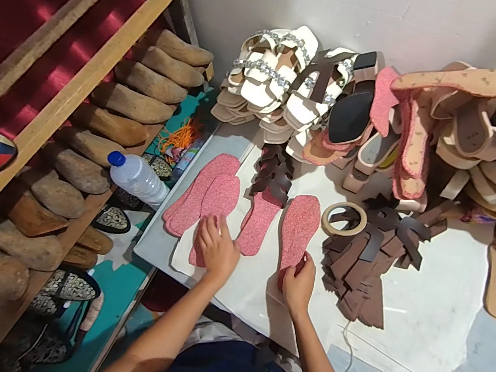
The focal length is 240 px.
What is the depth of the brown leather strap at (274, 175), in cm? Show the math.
Endpoints: (264, 144), (283, 207)
Actual size ~ 18.0 cm
Size in pixels = sqrt((283 - 264)**2 + (207 - 144)**2) = 66 px
Distance from the camera = focal length * actual size / size in pixels = 240 * 18.0 / 66 = 65.5 cm
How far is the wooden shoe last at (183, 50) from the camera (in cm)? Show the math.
Endpoints: (155, 32), (212, 62)
Actual size ~ 20.0 cm
Size in pixels = sqrt((212 - 155)**2 + (62 - 32)**2) = 64 px
Distance from the camera = focal length * actual size / size in pixels = 240 * 20.0 / 64 = 75.0 cm
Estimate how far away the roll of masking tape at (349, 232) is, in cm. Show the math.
Endpoints: (321, 218), (367, 218)
Actual size ~ 11.6 cm
Size in pixels = 367 - 321 = 46 px
Distance from the camera = focal length * actual size / size in pixels = 240 * 11.6 / 46 = 60.5 cm
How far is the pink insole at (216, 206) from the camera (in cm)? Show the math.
Endpoints: (235, 174), (189, 263)
Actual size ~ 25.7 cm
Size in pixels = sqrt((235 - 189)**2 + (263 - 174)**2) = 100 px
Distance from the camera = focal length * actual size / size in pixels = 240 * 25.7 / 100 = 61.7 cm
